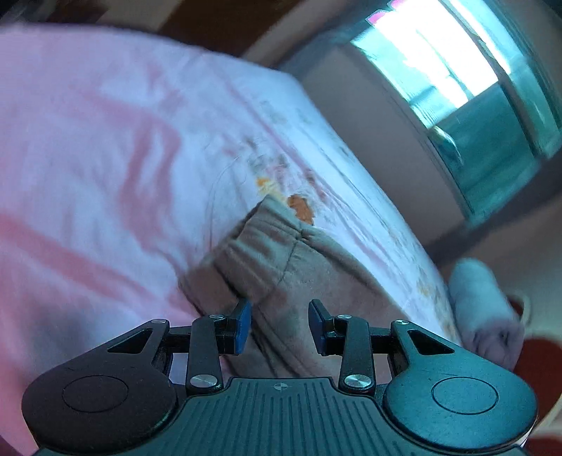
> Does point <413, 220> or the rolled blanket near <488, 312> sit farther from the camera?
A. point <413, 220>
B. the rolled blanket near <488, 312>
A.
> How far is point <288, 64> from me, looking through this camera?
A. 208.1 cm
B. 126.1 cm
B.
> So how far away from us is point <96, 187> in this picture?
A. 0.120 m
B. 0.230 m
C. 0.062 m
A.
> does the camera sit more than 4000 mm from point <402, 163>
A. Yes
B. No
B.
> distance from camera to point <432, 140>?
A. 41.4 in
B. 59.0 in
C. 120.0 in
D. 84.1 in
B.
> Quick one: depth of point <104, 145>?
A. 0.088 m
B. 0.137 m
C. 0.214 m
B.
